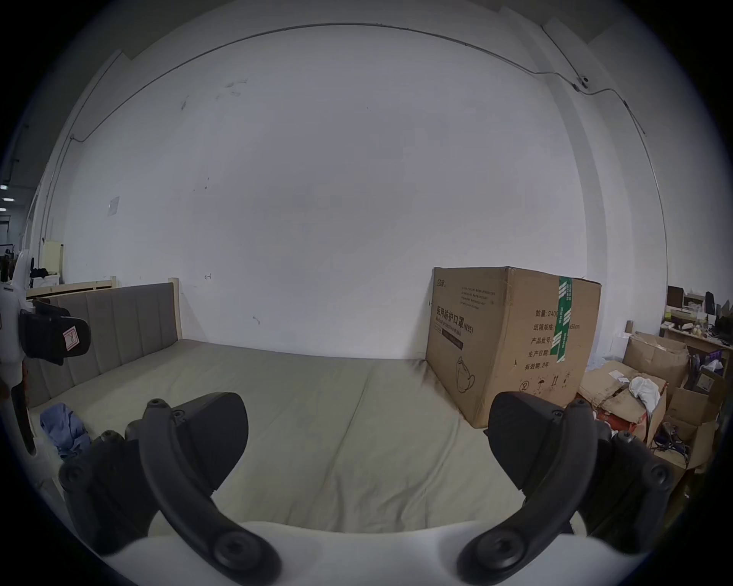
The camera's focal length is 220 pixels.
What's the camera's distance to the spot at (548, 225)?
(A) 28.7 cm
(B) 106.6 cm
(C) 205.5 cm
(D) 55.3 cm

B

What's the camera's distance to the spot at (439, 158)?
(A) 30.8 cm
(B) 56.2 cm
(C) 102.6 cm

C

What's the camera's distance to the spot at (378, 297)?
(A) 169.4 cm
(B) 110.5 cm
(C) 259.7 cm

B

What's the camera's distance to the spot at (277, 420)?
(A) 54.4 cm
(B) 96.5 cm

A

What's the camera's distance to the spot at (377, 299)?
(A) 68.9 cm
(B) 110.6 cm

B

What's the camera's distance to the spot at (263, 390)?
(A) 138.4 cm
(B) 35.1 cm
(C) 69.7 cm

C

